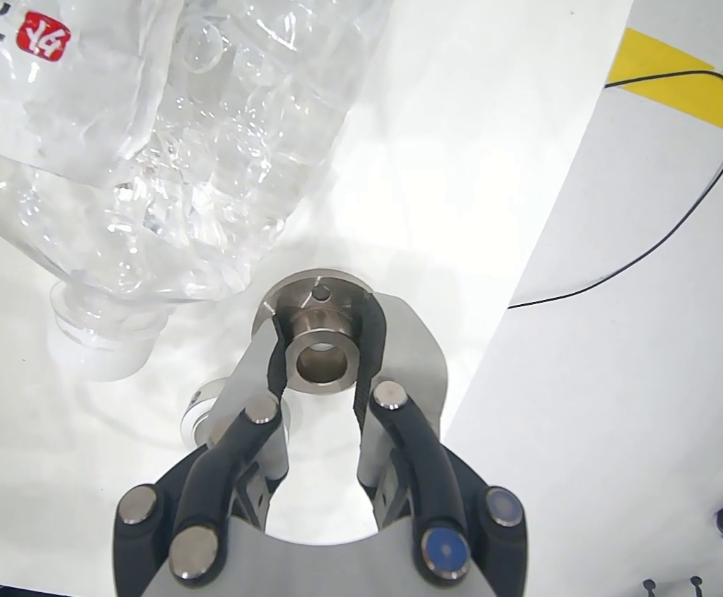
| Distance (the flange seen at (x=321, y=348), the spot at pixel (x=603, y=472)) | 142.5 centimeters. |
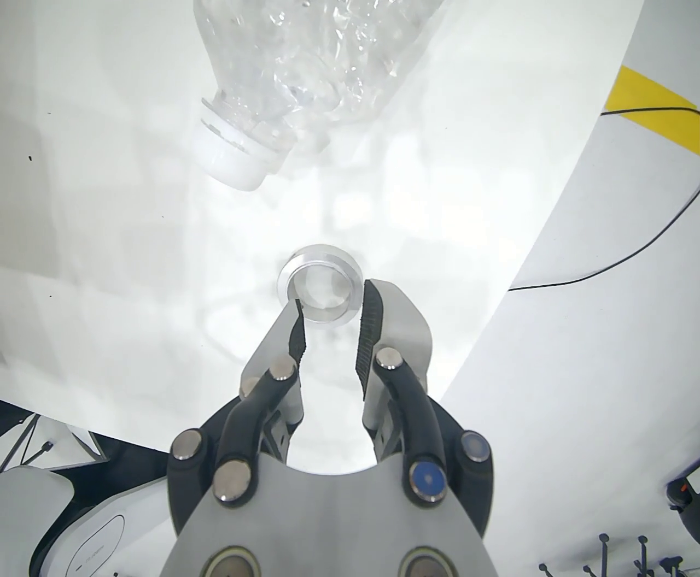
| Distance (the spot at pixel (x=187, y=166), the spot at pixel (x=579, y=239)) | 87.6 centimeters. |
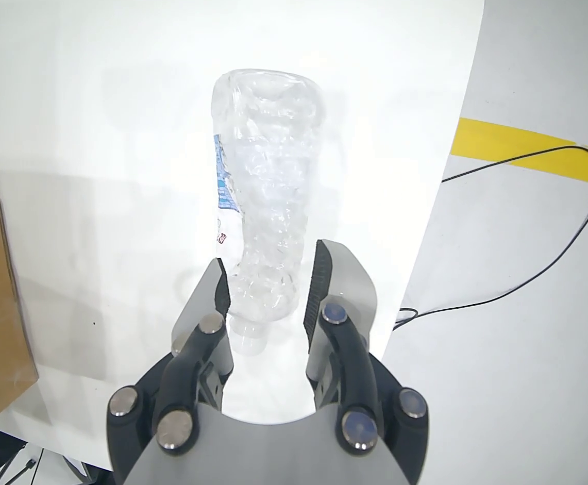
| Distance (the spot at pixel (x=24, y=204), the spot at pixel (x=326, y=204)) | 26.8 centimeters. |
